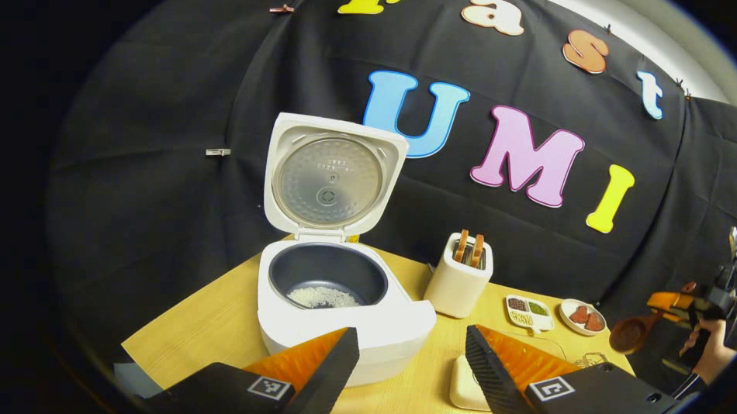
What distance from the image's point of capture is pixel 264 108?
803 mm

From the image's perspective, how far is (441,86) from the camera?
2.240 ft

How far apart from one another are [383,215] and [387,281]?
0.433 metres

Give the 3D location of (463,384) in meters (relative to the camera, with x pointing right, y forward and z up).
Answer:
(0.140, 0.283, -0.332)

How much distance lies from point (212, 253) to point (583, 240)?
4.654 ft

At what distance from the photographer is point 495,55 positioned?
59.6 centimetres

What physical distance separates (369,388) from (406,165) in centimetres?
68.9

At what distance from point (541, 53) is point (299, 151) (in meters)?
0.856

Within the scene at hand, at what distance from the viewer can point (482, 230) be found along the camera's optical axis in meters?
0.749

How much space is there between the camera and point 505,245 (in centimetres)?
73.3

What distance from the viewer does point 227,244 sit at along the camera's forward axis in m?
0.895

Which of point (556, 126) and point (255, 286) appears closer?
point (255, 286)

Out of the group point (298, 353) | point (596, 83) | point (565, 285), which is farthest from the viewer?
point (565, 285)

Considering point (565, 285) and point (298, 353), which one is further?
point (565, 285)

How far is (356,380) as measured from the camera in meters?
0.269

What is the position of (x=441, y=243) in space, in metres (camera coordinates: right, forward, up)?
(0.243, 0.801, -0.141)

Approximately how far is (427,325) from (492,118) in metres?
0.703

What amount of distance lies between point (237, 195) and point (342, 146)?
26.32 inches

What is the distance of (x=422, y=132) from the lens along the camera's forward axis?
73.7 cm

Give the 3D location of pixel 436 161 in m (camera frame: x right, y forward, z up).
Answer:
(0.209, 0.746, 0.164)

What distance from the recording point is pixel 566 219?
25.19 inches

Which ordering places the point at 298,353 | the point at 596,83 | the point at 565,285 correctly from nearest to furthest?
the point at 298,353
the point at 596,83
the point at 565,285

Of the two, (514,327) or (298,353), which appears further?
(514,327)
